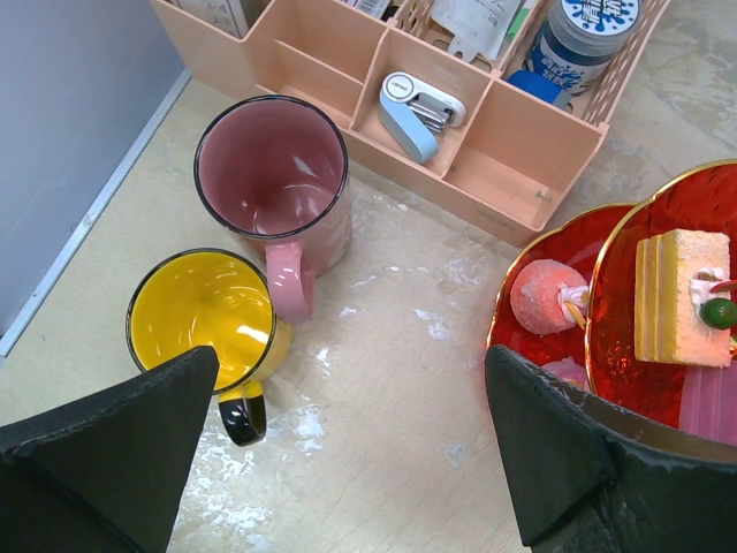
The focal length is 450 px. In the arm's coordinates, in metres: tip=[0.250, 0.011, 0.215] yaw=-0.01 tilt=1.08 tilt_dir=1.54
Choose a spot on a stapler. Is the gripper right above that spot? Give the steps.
Stapler: at (416, 110)
Spot straight below the gripper: (354, 378)
Gap right in the picture ≈ 0.046 m
Gap up in the picture ≈ 0.195 m
Picture right, in the arm's axes = (cos(yaw), sin(yaw)) = (cos(-0.01), sin(-0.01)) = (1.000, -0.010)
Picture up, in the arm's axes = (-sin(yaw), cos(yaw)) = (0.010, 1.000)
Move = gap right * picture right + gap up * picture up = 0.046 * (1.000, -0.010) + 0.195 * (0.010, 1.000) = (0.048, 0.195) m
Target = tip + move = (0.250, 0.011) + (0.048, 0.195) = (0.298, 0.206) m
Distance to move = sqrt(0.048^2 + 0.195^2) = 0.201 m
Lined up (within 0.02 m)? 0.201 >= 0.02, so no
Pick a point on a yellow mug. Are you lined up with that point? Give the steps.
Yellow mug: at (203, 296)
Spot straight below the gripper: (354, 378)
Gap right in the picture ≈ -0.111 m
Gap up in the picture ≈ 0.058 m
Picture right, in the arm's axes = (cos(yaw), sin(yaw)) = (cos(-0.01), sin(-0.01)) = (1.000, -0.010)
Picture up, in the arm's axes = (-sin(yaw), cos(yaw)) = (0.010, 1.000)
Move = gap right * picture right + gap up * picture up = -0.111 * (1.000, -0.010) + 0.058 * (0.010, 1.000) = (-0.110, 0.059) m
Target = tip + move = (0.250, 0.011) + (-0.110, 0.059) = (0.140, 0.070) m
Distance to move = sqrt((-0.110)^2 + 0.059^2) = 0.125 m
Lined up (within 0.02 m)? 0.125 >= 0.02, so no
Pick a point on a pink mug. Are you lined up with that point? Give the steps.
Pink mug: at (272, 154)
Spot straight below the gripper: (354, 378)
Gap right in the picture ≈ -0.056 m
Gap up in the picture ≈ 0.145 m
Picture right, in the arm's axes = (cos(yaw), sin(yaw)) = (cos(-0.01), sin(-0.01)) = (1.000, -0.010)
Picture up, in the arm's axes = (-sin(yaw), cos(yaw)) = (0.010, 1.000)
Move = gap right * picture right + gap up * picture up = -0.056 * (1.000, -0.010) + 0.145 * (0.010, 1.000) = (-0.055, 0.146) m
Target = tip + move = (0.250, 0.011) + (-0.055, 0.146) = (0.195, 0.157) m
Distance to move = sqrt((-0.055)^2 + 0.146^2) = 0.156 m
Lined up (within 0.02 m)? 0.156 >= 0.02, so no
